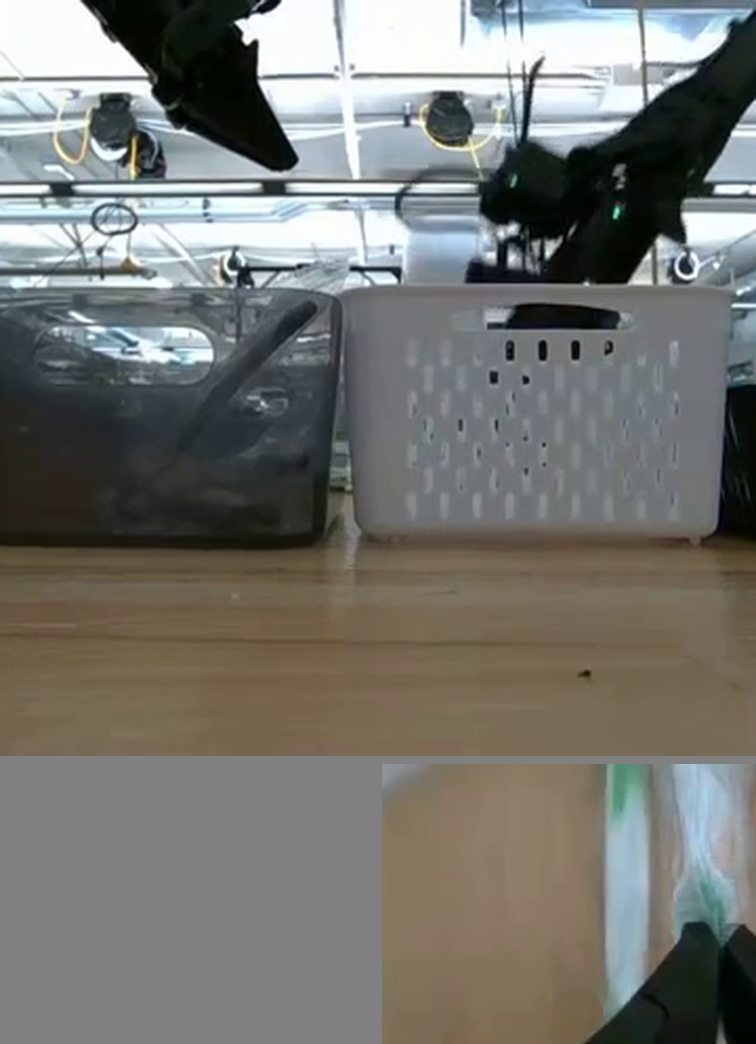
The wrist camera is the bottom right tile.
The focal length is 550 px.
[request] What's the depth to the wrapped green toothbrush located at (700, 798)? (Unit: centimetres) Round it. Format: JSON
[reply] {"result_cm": 15}
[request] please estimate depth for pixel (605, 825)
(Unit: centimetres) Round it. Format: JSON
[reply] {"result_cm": 17}
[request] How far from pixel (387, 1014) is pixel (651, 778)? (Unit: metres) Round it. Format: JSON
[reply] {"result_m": 0.10}
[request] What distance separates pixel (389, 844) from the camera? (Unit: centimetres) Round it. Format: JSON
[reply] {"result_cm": 16}
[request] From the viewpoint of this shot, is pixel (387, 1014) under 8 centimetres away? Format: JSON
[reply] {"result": false}
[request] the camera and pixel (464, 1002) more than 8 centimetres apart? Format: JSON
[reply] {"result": true}
